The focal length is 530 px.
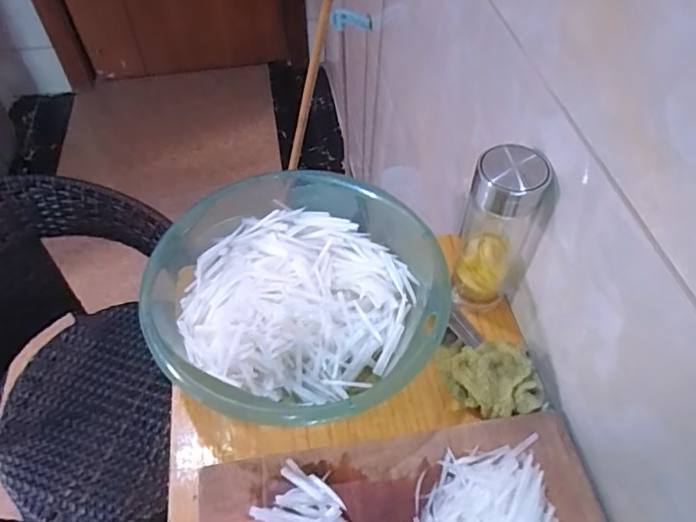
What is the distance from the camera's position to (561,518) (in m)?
0.478

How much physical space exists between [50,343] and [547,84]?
958mm

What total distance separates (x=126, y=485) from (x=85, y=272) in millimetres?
913

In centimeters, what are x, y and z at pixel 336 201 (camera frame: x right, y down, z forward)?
(-1.4, -7.0, 62.4)

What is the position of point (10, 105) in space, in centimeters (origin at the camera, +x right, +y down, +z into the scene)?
(-136.6, -62.7, 209.3)

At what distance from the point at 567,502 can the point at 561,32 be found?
419mm

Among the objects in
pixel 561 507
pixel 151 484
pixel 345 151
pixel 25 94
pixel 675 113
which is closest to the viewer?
pixel 675 113

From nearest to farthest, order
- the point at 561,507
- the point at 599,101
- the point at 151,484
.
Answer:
the point at 599,101 < the point at 561,507 < the point at 151,484

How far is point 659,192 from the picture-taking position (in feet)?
1.197

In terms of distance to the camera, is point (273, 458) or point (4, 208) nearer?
point (273, 458)

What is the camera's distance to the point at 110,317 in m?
1.028

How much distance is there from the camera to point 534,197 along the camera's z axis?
1.660 feet

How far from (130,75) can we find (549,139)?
224.0 cm

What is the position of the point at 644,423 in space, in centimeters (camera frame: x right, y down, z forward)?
(23.1, 12.7, 42.3)

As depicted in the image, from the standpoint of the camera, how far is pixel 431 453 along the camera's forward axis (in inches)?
20.04

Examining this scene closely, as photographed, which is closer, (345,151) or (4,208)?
(4,208)

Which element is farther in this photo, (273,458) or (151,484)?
(151,484)

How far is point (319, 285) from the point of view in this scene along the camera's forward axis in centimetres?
59.4

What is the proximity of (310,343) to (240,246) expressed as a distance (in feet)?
0.469

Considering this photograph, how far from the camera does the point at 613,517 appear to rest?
0.476 meters

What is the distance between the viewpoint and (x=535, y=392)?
541mm

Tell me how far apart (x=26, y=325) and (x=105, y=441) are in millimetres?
245

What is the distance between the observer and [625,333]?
1.401ft
